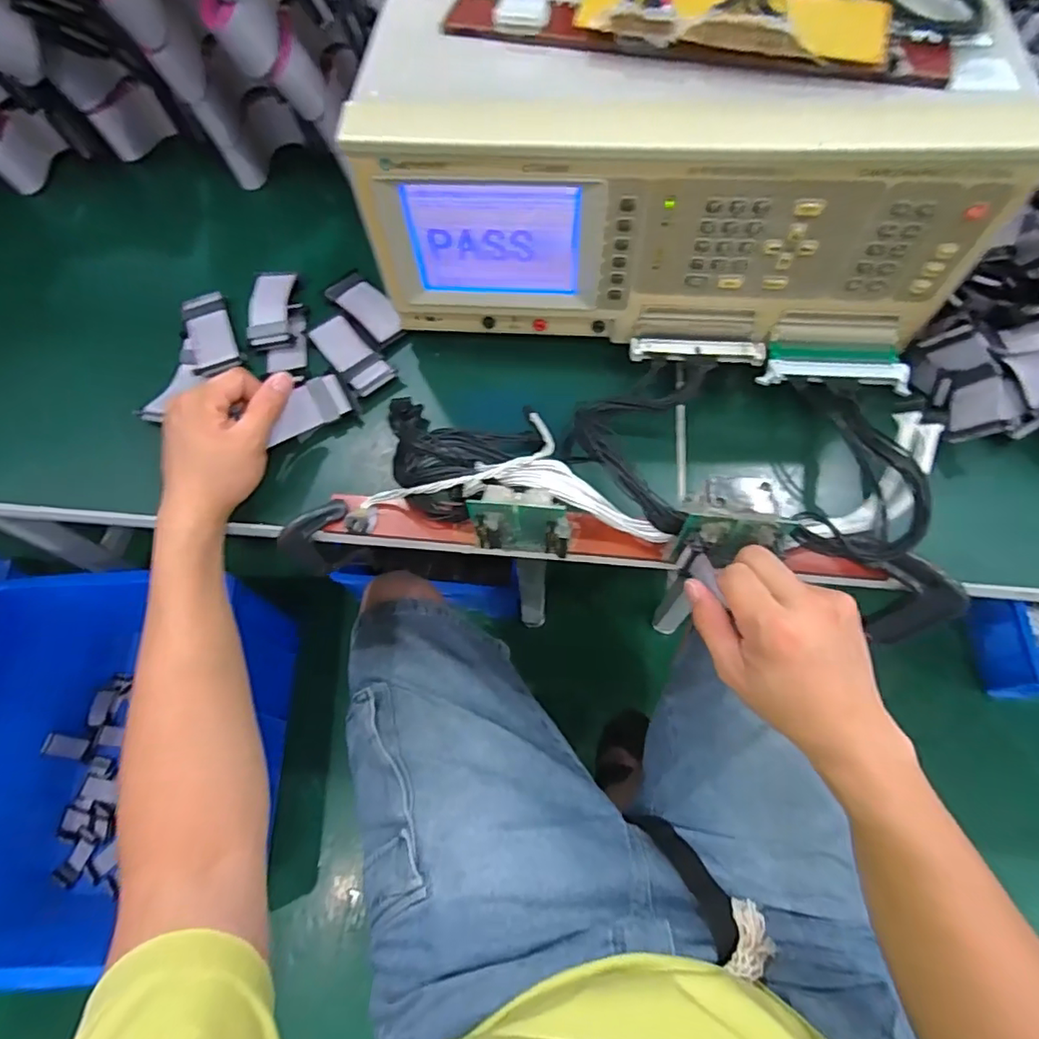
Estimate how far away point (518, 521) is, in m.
0.38
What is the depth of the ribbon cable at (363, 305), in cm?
52.6
